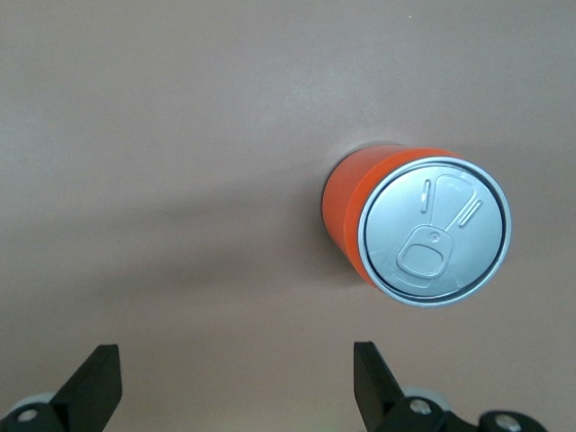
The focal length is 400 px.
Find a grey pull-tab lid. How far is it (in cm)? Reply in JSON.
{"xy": [433, 234], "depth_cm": 42.5}
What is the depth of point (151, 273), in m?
0.645
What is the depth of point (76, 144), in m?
0.610
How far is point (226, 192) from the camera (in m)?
0.624
